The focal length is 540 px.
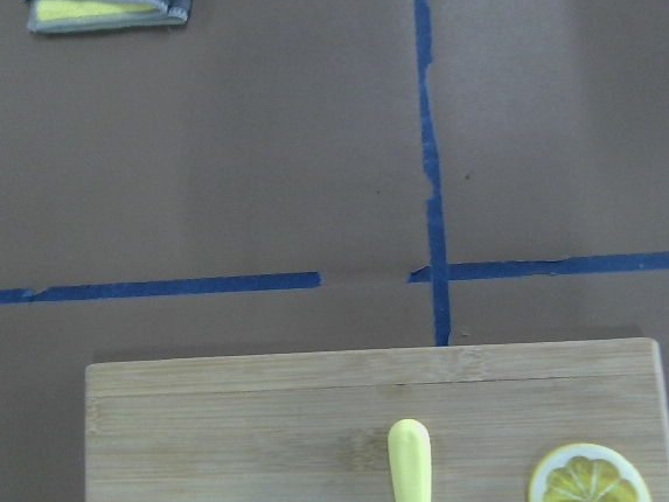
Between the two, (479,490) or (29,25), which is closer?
(479,490)

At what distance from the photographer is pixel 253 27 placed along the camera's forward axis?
0.360m

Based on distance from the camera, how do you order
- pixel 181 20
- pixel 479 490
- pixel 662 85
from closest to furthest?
pixel 479 490
pixel 662 85
pixel 181 20

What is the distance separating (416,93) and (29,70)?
27.2cm

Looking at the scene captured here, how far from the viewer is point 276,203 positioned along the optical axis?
34.4 centimetres

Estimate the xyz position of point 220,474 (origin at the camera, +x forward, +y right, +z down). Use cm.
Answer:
(31.4, -6.6, 12.9)

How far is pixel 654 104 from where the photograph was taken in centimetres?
31.3

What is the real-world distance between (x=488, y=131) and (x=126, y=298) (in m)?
0.252

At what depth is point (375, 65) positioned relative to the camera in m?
0.343

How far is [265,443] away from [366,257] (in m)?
0.123

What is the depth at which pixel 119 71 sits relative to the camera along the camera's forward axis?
373 millimetres

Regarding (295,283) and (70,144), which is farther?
(70,144)

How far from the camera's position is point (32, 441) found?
0.353 m

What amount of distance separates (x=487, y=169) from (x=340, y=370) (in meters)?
0.149

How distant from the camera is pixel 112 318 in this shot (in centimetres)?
35.3

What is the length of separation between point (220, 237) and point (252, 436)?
0.123 metres

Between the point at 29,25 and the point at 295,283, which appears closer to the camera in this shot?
the point at 295,283

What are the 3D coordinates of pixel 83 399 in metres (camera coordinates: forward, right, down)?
(0.350, -0.161, 0.095)

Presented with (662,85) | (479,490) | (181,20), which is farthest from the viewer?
(181,20)

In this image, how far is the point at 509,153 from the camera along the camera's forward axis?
324 millimetres

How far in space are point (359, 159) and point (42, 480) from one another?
287 mm

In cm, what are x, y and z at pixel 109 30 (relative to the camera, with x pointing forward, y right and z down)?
(37.8, -15.7, -15.3)

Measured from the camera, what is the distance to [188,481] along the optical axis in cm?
31.7
